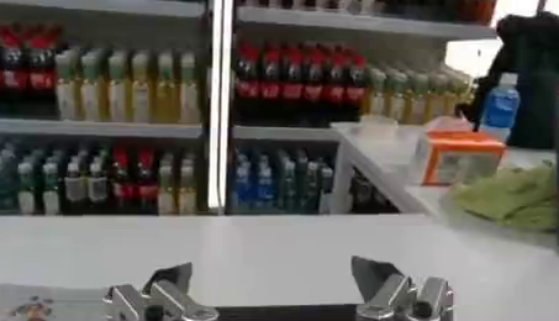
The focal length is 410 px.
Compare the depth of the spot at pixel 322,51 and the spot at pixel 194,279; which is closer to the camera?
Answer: The spot at pixel 194,279.
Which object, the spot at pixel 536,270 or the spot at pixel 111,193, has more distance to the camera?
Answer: The spot at pixel 111,193.
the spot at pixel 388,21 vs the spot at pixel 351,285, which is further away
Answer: The spot at pixel 388,21.
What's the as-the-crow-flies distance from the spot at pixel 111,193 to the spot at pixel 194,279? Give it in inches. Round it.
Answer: 39 inches.
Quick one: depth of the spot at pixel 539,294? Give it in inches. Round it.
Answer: 19 inches.
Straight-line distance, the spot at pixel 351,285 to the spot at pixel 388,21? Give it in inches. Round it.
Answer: 41 inches.
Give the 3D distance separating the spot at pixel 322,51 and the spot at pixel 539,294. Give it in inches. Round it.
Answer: 45 inches.
